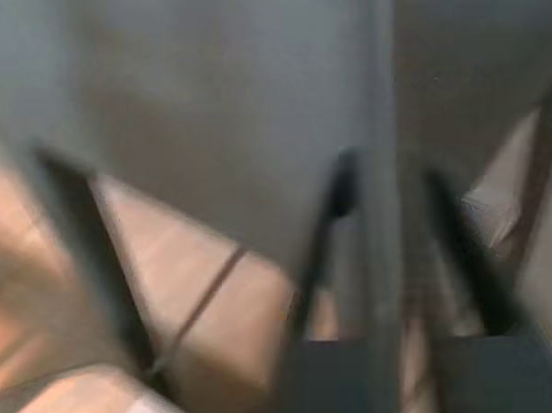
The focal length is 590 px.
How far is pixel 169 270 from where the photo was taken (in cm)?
100.9

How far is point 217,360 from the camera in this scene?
0.889m

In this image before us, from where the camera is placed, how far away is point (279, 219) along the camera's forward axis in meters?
0.310

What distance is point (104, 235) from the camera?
61.5 centimetres

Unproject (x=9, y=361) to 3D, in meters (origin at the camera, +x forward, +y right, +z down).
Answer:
(0.942, -0.397, 0.234)

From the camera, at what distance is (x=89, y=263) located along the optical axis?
61.9cm

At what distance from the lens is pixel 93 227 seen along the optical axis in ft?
1.961

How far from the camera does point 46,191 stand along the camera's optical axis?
1.765ft

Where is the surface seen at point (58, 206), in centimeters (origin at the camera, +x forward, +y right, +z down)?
(55.6, -19.4, 0.0)

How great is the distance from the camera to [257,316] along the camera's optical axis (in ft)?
3.037

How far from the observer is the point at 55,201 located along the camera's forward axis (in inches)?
21.62
